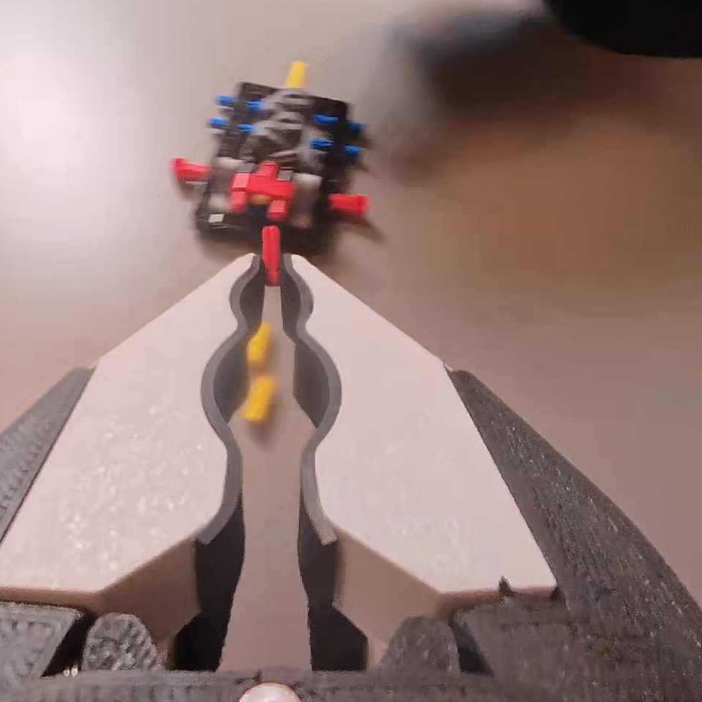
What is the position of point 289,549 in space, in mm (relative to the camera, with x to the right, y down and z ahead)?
(-22, 64, 198)

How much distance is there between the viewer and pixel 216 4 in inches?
12.03

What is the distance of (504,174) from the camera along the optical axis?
0.29 metres

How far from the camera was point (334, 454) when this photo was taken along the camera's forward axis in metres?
0.08

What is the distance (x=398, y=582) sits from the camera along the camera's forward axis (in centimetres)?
6.9

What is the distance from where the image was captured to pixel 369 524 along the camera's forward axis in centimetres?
7.4

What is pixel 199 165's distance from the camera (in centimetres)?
24.6

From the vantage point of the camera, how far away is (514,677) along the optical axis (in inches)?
2.43

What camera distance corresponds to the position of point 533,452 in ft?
0.28

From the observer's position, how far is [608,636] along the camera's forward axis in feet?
0.22
